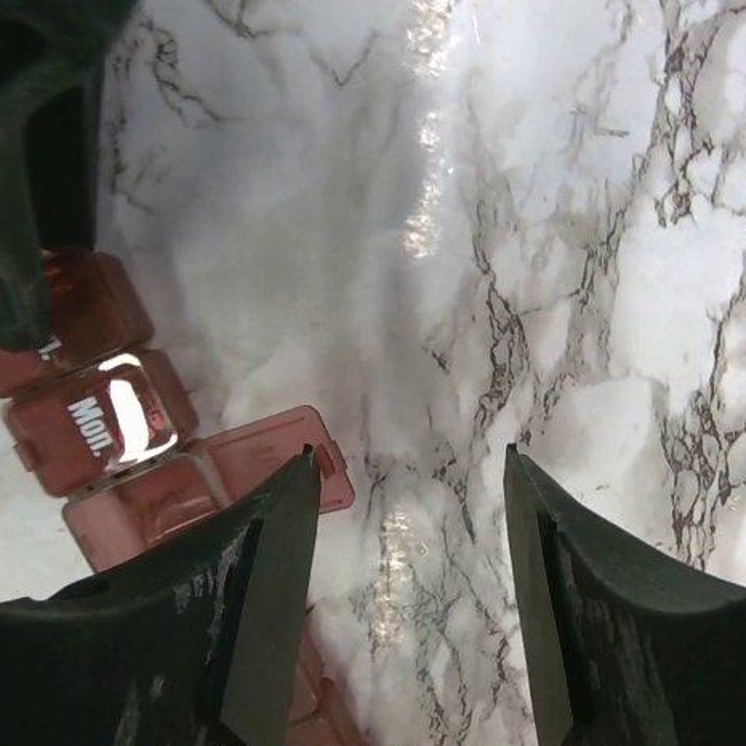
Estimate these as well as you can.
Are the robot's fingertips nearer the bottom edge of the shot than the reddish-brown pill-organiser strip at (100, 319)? Yep
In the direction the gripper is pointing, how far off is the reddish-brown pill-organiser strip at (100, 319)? 3.4 centimeters
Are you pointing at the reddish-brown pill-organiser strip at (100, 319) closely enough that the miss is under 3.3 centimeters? Nope
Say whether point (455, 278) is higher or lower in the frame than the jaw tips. Higher
